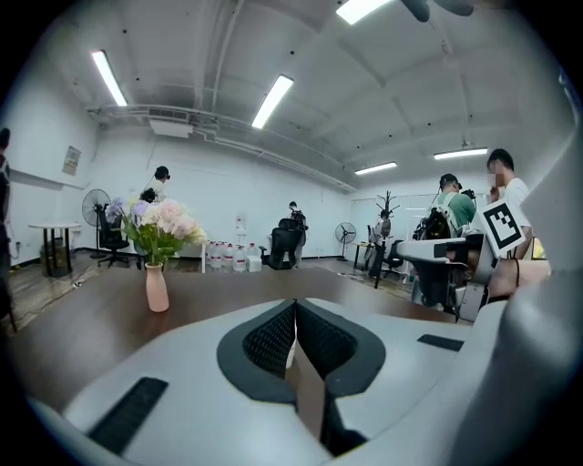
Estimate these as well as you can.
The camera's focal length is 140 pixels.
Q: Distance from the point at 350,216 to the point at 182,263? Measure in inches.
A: 206.7 inches
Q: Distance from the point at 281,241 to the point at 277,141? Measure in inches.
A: 114.3 inches
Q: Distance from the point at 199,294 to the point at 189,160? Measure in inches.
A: 131.5 inches
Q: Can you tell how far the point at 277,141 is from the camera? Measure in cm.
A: 329.5 centimetres
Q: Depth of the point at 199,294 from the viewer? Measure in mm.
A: 387 millimetres
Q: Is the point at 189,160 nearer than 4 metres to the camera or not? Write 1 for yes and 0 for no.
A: 1
